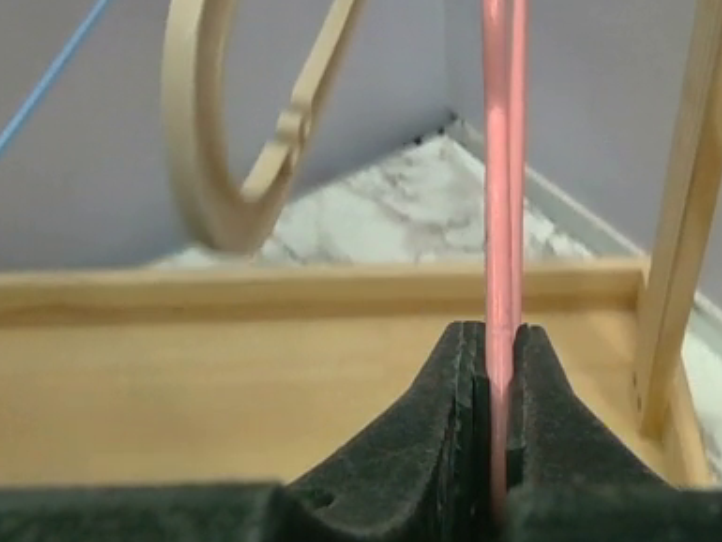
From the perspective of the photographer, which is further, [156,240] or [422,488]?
[156,240]

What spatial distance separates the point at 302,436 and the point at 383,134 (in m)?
0.378

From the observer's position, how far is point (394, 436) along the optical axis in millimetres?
94

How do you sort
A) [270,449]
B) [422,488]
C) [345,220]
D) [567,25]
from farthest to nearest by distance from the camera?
[345,220] → [567,25] → [270,449] → [422,488]

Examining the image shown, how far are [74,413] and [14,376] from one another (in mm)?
66

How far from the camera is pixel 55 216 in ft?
2.423

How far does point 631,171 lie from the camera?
0.676 meters

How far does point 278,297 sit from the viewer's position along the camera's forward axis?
67.5 centimetres

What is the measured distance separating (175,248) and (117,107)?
0.519 ft

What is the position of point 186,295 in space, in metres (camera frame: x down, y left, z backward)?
(0.018, 0.132, -0.680)

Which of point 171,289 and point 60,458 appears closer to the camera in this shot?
point 60,458

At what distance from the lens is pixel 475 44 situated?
0.807 meters

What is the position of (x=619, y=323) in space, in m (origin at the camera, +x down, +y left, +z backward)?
(0.044, -0.211, -0.642)

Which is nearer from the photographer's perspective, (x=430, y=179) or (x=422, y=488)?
(x=422, y=488)

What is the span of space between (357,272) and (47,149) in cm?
26.2

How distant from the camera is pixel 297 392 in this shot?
25.03 inches

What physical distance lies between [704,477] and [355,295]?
11.96 inches

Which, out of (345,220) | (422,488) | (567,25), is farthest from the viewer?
(345,220)

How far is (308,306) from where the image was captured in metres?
0.678

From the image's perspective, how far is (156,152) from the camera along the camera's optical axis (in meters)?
0.752

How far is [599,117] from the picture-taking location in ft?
2.238

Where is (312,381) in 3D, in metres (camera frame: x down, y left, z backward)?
(0.083, 0.034, -0.642)

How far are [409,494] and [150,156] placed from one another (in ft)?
2.327
